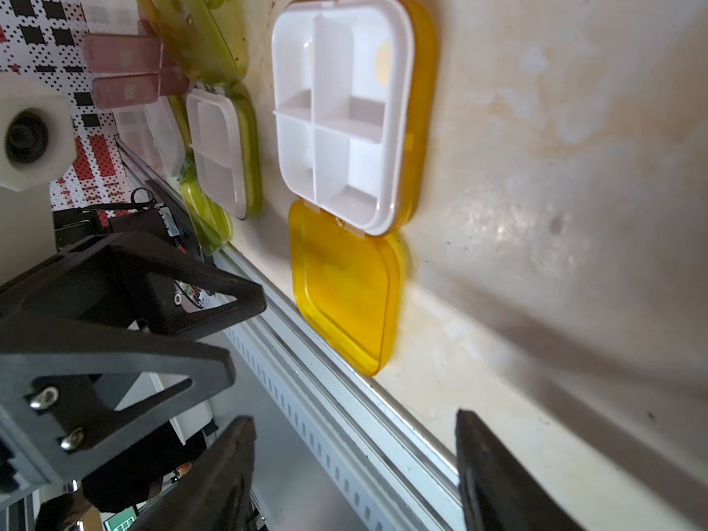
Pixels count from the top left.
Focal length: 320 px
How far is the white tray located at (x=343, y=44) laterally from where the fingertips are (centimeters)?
left by 0.3 centimetres
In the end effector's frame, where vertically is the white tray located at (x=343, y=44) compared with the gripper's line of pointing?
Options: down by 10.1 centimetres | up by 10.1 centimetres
up by 10.1 centimetres
